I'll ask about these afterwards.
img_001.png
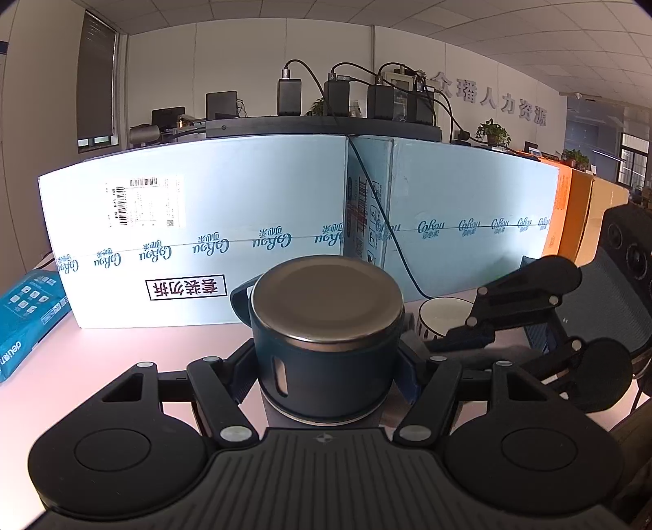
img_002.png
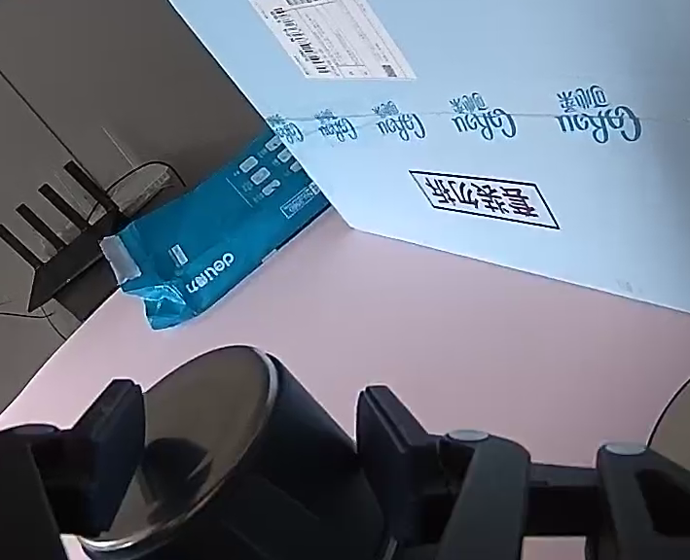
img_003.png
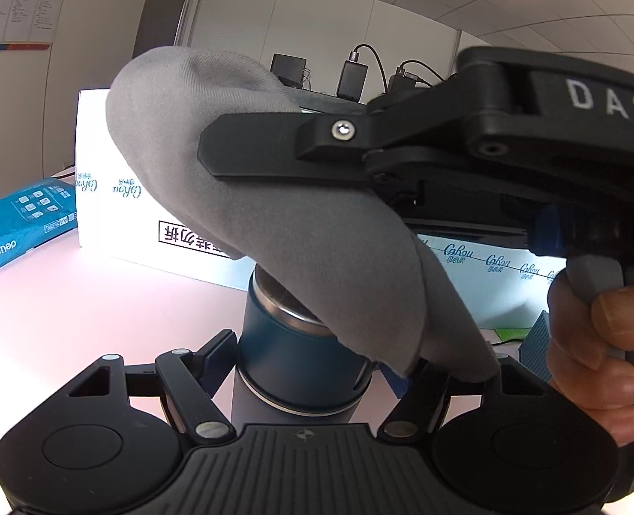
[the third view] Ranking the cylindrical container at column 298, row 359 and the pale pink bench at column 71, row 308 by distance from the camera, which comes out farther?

The pale pink bench

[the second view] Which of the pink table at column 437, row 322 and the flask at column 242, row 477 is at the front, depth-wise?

The flask

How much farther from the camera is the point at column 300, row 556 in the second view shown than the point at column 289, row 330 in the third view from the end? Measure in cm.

2.7 centimetres

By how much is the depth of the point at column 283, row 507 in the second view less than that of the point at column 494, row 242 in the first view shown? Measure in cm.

41.3 centimetres

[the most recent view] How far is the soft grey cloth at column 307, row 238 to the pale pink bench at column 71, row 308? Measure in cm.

Roughly 42.7 centimetres

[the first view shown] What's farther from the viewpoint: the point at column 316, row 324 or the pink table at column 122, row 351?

The pink table at column 122, row 351

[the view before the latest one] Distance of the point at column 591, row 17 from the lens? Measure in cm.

Roughly 26.4 centimetres

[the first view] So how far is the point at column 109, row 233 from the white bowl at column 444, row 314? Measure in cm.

Roughly 51.7 centimetres

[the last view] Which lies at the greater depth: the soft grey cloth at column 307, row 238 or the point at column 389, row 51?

The point at column 389, row 51

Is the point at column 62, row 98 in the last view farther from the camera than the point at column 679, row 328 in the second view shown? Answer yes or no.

Yes

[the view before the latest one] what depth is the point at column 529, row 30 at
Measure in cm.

Roughly 29.9 centimetres

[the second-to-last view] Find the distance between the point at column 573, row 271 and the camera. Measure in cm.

Roughly 44.4 centimetres

